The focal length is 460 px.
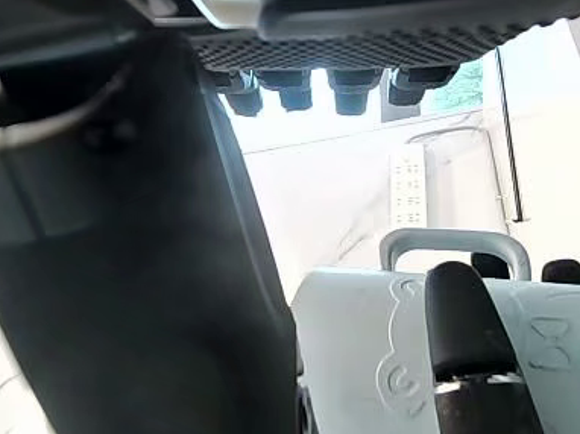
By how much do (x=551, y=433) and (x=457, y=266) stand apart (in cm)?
4.9

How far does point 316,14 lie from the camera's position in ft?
0.19

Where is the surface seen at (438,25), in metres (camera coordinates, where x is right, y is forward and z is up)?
(0.020, 0.060, 0.026)

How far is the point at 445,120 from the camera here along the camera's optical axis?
102.5 centimetres

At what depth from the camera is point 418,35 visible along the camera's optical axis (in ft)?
0.23

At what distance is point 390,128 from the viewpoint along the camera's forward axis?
1.07 metres

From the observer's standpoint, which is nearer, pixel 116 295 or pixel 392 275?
pixel 116 295

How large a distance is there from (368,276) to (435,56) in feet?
0.30

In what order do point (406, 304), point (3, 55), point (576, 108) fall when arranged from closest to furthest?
point (3, 55) < point (406, 304) < point (576, 108)

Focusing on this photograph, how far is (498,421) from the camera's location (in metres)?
0.10

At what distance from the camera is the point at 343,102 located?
128 mm

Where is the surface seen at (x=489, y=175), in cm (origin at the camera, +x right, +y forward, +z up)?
(41.2, 92.2, 8.5)

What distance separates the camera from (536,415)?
0.352 feet

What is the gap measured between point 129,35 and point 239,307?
0.04 metres

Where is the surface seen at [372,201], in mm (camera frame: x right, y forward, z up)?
(180, 993, 34)

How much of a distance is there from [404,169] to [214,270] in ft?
3.16

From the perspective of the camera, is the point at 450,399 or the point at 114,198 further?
the point at 450,399

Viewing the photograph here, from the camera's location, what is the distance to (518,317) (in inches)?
5.02

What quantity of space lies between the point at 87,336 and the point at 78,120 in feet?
0.08

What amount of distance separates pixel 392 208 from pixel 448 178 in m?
0.14

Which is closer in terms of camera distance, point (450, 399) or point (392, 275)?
point (450, 399)

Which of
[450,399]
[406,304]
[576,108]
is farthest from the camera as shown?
[576,108]

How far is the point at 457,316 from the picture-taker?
0.12 metres
